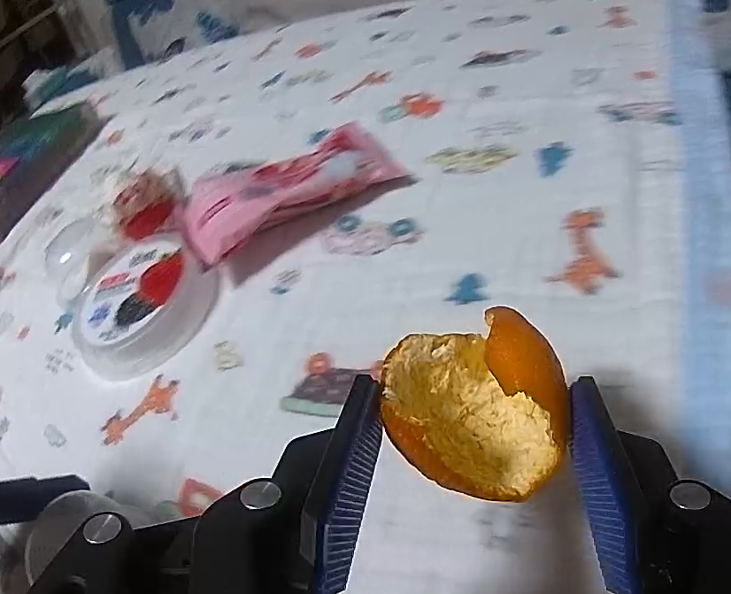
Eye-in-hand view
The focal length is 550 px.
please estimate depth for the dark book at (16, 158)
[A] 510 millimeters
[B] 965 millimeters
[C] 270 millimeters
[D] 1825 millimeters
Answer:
[A] 510 millimeters
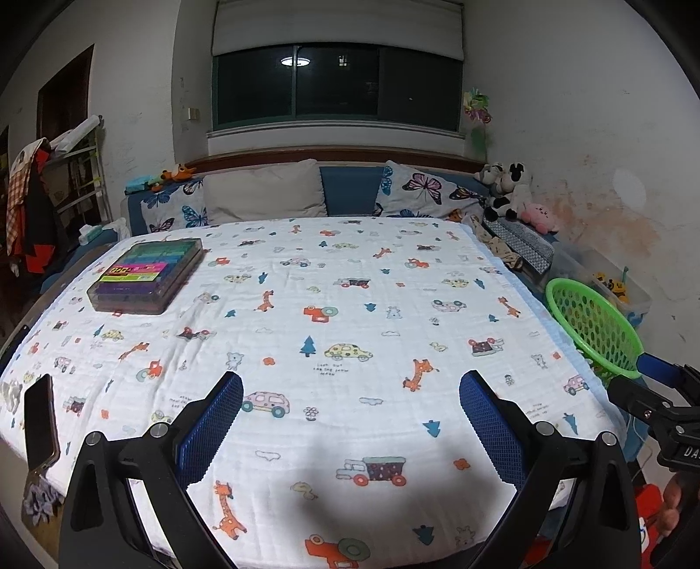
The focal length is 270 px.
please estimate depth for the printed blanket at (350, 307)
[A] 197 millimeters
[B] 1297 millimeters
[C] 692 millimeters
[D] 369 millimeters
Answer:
[D] 369 millimeters
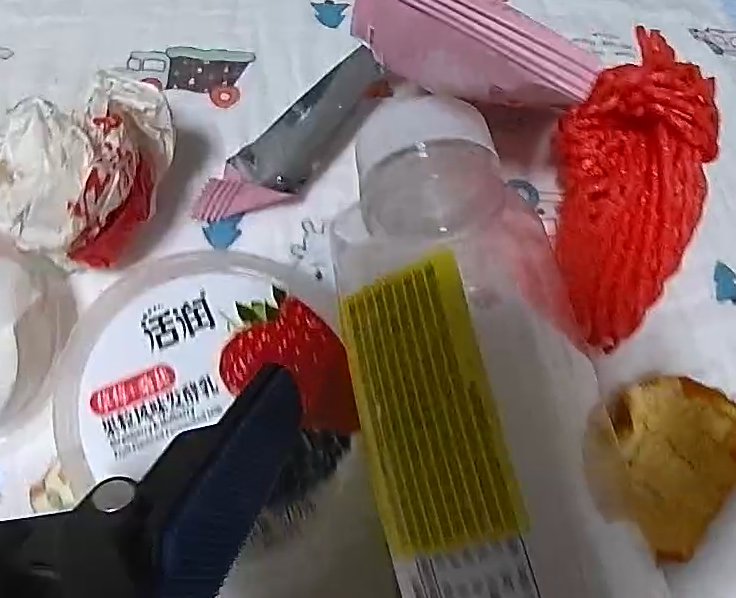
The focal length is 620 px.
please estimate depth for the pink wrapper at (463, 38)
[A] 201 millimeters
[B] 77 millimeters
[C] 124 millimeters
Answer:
[C] 124 millimeters
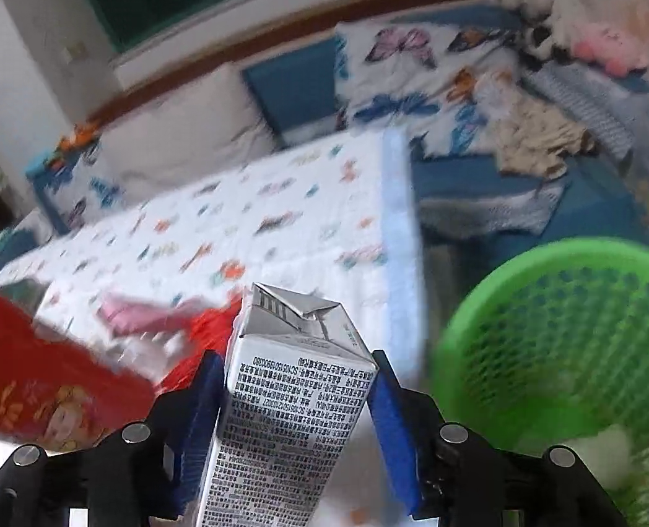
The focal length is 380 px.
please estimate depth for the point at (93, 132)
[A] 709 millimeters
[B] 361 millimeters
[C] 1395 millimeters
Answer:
[C] 1395 millimeters
